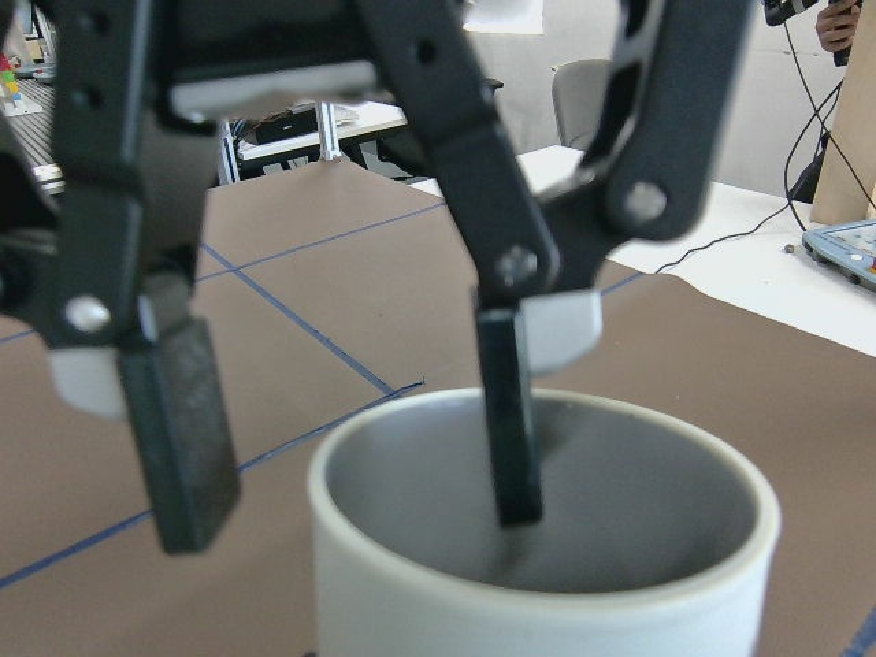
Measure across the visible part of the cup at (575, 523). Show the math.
Physical span ≈ 9.3 cm
Edges: (314, 523), (779, 523)
Apparent span = 779 - 314 = 465 px
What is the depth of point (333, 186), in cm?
120.8
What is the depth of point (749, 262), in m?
1.07
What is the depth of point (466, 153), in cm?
10.3
